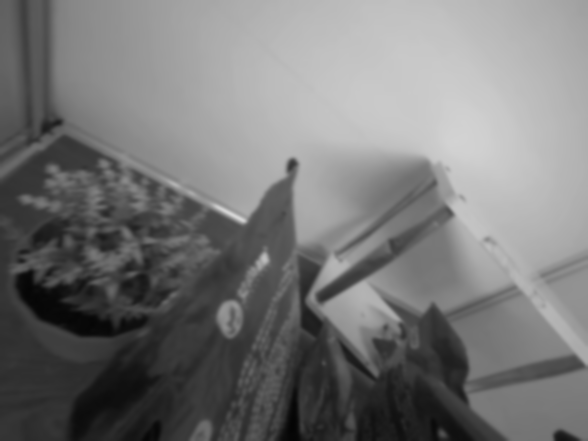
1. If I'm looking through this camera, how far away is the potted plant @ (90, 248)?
Depth: 18 cm.
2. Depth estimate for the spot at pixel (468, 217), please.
I'd say 31 cm.
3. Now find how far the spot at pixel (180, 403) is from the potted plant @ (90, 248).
It comes to 15 cm.
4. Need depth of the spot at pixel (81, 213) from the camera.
Its depth is about 19 cm.
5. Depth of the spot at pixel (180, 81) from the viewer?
The camera is 41 cm from the spot at pixel (180, 81).
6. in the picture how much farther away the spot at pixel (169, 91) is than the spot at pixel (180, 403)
It's 33 cm farther away.
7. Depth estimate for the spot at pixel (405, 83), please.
About 40 cm.
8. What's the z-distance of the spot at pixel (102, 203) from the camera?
Somewhere near 19 cm.
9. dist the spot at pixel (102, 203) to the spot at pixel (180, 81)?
That's roughly 29 cm.
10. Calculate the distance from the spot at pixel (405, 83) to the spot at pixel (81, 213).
Around 45 cm.
